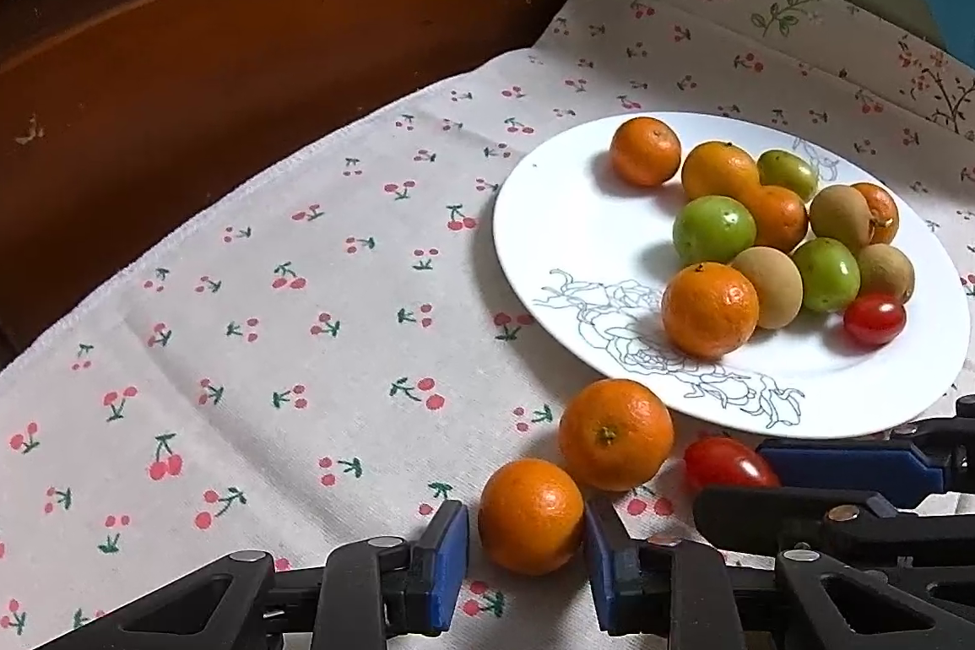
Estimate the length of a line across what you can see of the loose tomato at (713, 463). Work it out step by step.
Actual size ≈ 2.3 cm
Endpoints: (683, 465), (766, 460)
Size in pixels = √((766 - 683)² + (465 - 460)²) = 83 px
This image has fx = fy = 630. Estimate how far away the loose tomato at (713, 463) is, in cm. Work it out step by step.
Distance from the camera = focal length · actual size / size in pixels = 630 · 2.3 / 83 = 17.5 cm
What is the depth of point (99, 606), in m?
0.14
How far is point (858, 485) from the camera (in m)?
0.15
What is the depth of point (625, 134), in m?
0.26
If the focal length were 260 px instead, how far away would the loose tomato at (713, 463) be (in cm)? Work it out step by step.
Distance from the camera = focal length · actual size / size in pixels = 260 · 2.3 / 83 = 7.2 cm
